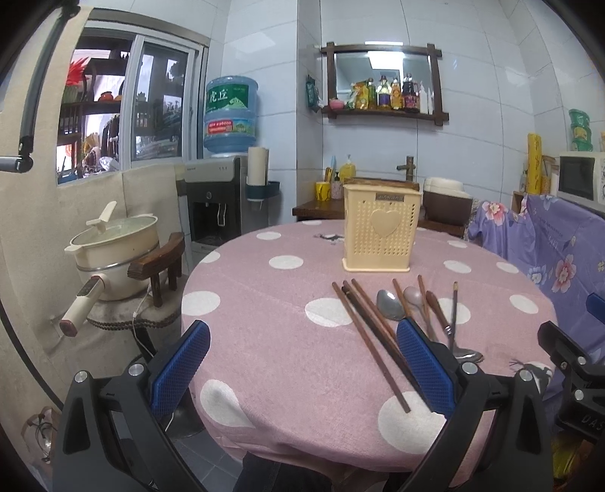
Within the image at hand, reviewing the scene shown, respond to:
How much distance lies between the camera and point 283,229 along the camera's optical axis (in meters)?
0.712

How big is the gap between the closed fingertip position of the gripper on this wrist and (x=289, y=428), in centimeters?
10.7

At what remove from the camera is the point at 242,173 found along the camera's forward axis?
0.924 m

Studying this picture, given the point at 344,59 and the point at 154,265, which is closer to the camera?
the point at 154,265

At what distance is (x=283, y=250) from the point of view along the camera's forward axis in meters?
0.534

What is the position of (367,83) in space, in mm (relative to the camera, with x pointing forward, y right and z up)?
(1046, 376, 997)

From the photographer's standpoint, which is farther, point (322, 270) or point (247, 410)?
point (322, 270)

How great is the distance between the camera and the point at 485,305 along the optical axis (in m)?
0.292

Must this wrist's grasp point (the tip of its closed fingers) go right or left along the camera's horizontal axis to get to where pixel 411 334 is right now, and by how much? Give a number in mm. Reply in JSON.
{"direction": "right", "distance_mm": 48}

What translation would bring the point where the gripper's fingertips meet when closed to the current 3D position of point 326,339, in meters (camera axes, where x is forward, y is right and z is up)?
(0.126, 0.028, -0.064)

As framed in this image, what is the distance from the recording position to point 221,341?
0.810 ft

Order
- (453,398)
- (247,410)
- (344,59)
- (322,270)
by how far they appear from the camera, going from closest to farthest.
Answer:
1. (453,398)
2. (247,410)
3. (322,270)
4. (344,59)

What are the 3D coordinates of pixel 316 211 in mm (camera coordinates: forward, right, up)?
(1046, 60, 193)

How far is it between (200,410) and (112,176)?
3.048ft

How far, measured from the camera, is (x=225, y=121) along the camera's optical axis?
2.839 ft

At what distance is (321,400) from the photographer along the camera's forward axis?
0.579ft

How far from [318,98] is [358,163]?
47.0 cm

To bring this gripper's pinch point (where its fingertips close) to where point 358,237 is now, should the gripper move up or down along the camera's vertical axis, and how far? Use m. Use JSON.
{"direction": "up", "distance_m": 0.065}

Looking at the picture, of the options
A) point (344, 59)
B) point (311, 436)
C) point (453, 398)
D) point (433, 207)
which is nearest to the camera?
point (453, 398)

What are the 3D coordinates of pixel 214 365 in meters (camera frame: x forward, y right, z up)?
(0.211, -0.093, -0.116)

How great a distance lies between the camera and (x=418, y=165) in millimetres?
1186

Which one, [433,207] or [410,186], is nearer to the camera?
[433,207]

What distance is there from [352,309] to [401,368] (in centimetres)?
11.9

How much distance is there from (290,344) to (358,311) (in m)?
0.108

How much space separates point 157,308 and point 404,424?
1.833ft

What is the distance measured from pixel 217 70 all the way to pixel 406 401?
159.3 centimetres

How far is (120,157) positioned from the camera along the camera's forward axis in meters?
0.680
